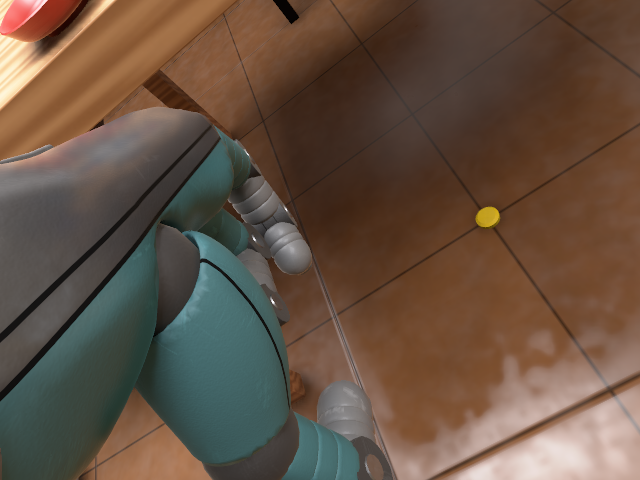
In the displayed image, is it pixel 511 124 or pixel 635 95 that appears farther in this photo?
pixel 511 124

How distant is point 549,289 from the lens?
0.851 metres

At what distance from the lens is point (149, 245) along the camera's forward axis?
0.081 m

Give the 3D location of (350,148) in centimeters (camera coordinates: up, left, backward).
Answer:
(22.6, -7.5, -126.9)

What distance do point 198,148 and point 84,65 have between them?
34.6cm

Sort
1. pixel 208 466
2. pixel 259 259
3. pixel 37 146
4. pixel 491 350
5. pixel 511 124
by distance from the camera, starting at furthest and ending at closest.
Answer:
pixel 511 124
pixel 491 350
pixel 37 146
pixel 259 259
pixel 208 466

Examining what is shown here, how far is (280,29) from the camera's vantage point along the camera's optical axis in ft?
5.646

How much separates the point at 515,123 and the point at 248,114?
84.2cm

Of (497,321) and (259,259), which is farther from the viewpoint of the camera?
(497,321)

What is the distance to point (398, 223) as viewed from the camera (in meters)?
1.083

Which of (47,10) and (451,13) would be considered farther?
(451,13)

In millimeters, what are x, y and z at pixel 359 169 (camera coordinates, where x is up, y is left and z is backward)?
(167, -94, -1218)

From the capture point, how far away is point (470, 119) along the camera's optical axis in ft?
3.624

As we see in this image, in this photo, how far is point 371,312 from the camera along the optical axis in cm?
101.9

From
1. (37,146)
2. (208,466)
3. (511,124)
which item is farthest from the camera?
(511,124)

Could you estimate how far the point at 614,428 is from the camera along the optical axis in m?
0.716

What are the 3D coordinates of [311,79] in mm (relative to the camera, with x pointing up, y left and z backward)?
(467, 25, -1492)

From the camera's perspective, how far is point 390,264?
1.046m

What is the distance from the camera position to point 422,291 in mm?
978

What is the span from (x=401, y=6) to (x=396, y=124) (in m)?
0.422

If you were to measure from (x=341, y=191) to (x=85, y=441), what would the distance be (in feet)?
3.812

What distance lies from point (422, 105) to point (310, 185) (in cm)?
33.0

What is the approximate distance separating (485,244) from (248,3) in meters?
1.458
